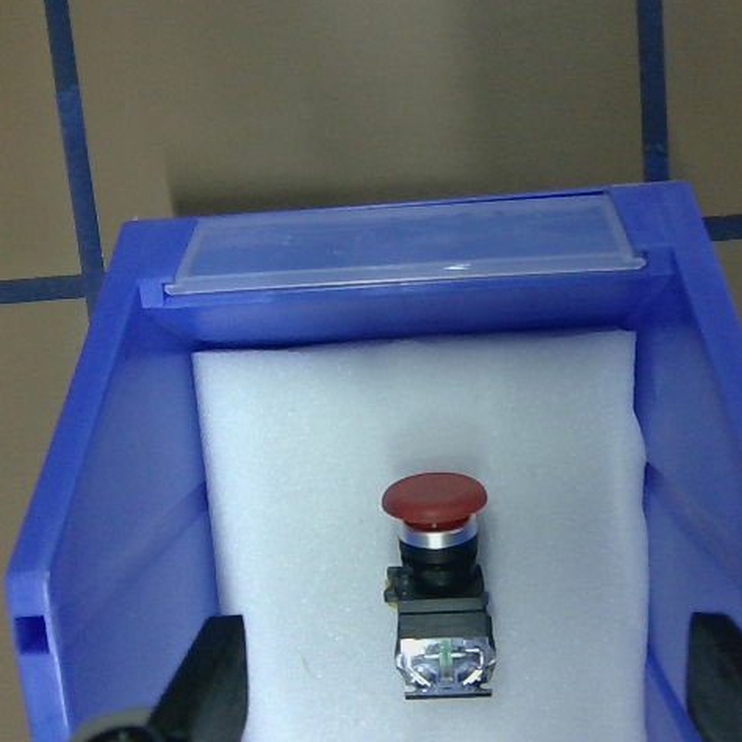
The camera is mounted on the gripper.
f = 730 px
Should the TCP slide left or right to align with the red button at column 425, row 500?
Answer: Left
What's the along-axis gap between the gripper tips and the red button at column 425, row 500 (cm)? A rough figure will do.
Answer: 10 cm
